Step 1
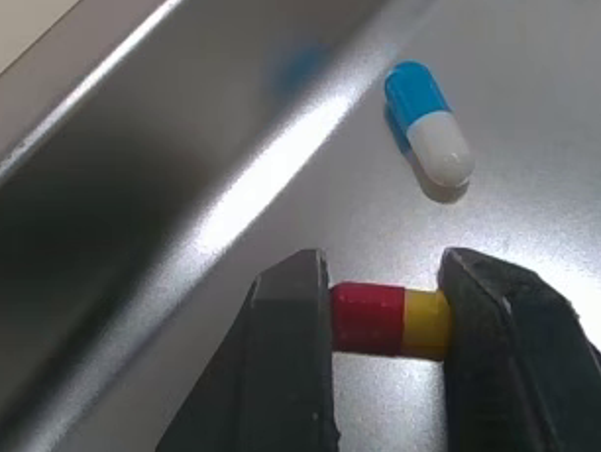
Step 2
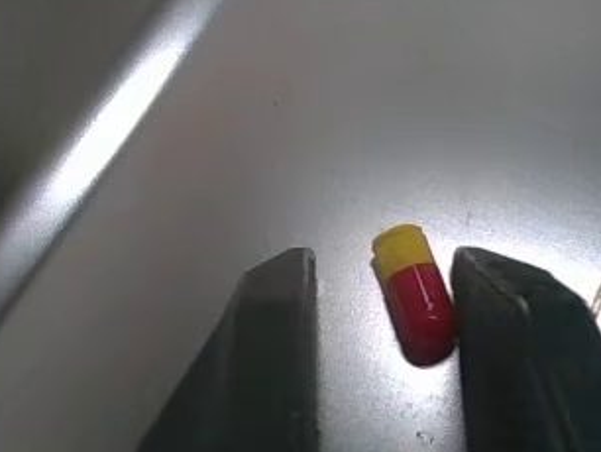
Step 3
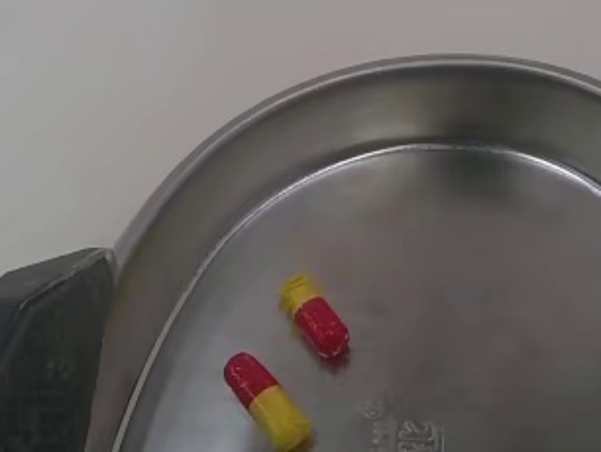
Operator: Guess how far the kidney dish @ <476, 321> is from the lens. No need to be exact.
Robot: Approximately 0.15 m
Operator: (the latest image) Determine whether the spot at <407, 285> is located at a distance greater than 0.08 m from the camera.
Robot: Yep
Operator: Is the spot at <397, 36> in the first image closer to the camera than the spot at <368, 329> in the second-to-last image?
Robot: Nope
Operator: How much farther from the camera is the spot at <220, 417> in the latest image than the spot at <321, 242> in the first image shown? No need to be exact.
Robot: 0.04 m
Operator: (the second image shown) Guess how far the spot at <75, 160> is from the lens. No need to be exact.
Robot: Approximately 0.11 m
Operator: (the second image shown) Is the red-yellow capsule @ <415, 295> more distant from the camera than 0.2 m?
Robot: Nope
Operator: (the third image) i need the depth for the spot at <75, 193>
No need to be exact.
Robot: Approximately 0.20 m
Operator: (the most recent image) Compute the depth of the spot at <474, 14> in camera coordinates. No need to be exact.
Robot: Approximately 0.22 m
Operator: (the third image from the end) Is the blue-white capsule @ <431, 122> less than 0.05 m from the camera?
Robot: Nope
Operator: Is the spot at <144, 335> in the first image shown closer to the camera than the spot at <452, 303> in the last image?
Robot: Yep
